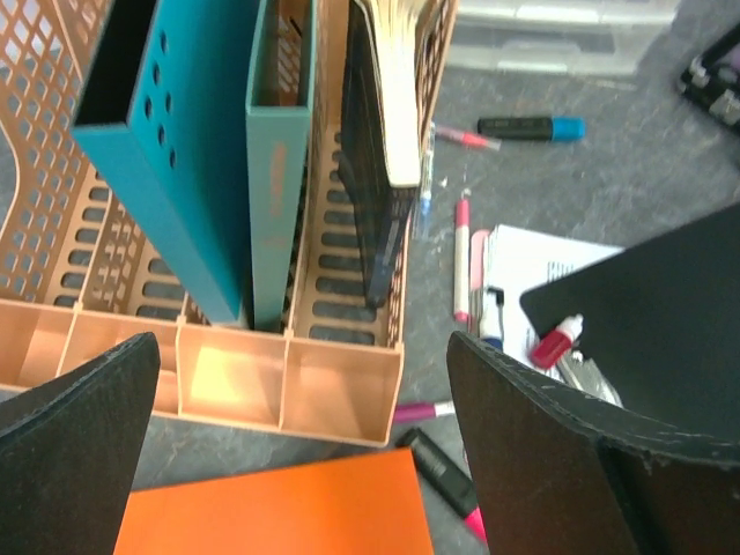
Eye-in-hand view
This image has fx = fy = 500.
Input: I need to center on the organizer near [326, 396]. Shift left or right?
Output: right
Input: What's the camera depth reading for the organizer near [326, 396], in centimeters?
Output: 42.8
Input: Q: lateral offset of the teal book near [274, 116] from the end effector's fingertips. I need it in centimeters. Count right as positive.
Output: -0.9
